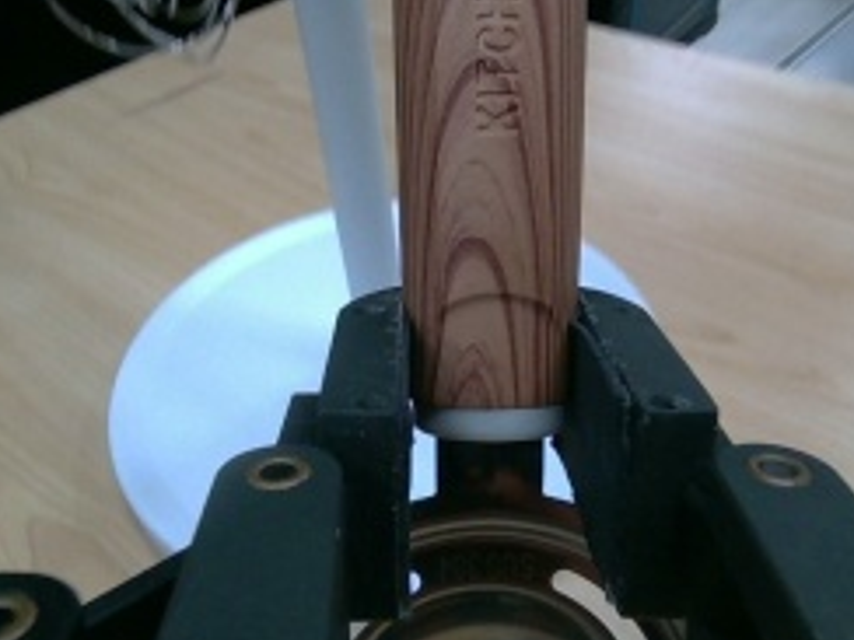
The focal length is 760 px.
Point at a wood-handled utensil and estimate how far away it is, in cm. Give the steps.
Pixel: (491, 141)
Edge pixels: (400, 178), (579, 178)
Size in the image = 579 − 400 = 179 px
True size ≈ 2.3 cm
Depth = focal length × true size / size in the image = 760 × 2.3 / 179 = 9.8 cm
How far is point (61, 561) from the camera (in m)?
0.25
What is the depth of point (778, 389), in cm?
28.0
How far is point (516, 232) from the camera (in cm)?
9.4
